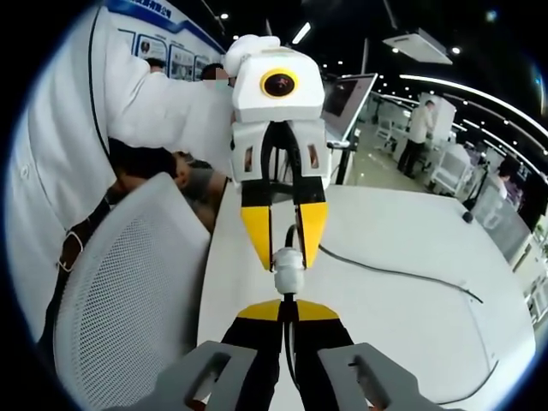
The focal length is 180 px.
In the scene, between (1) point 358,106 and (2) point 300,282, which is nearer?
(2) point 300,282

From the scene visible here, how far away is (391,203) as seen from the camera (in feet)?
1.734

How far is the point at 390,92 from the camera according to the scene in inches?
141.61

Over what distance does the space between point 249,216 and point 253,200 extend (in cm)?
1.2

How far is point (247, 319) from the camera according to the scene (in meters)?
0.076

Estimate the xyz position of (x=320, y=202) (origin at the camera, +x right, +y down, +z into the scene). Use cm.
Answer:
(3.0, -0.8, 13.6)

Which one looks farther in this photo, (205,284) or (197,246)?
(197,246)

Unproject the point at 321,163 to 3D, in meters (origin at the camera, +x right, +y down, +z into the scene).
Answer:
(0.033, -0.040, 0.143)

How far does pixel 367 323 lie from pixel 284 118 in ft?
1.005

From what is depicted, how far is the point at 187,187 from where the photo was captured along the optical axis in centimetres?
94.3

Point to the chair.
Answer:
(128, 282)

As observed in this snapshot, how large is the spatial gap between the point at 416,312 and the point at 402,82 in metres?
5.728

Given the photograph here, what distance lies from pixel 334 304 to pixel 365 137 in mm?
4841

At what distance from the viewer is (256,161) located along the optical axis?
0.460 ft

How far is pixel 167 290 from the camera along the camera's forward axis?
221 millimetres

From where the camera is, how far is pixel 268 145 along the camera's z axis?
160 mm

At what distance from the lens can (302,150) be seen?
0.144 meters

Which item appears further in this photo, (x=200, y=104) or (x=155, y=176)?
(x=155, y=176)
